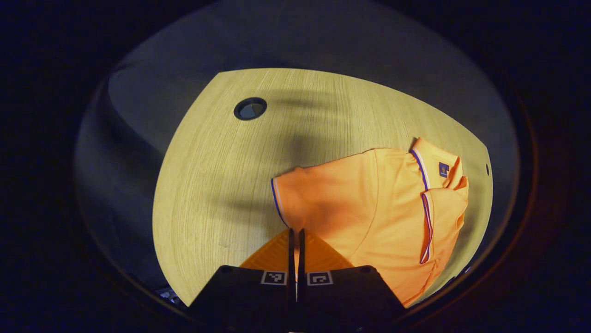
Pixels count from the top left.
Where in the image can you see the orange shirt? Return JSON. -> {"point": [383, 208]}
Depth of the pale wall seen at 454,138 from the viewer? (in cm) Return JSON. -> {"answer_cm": null}
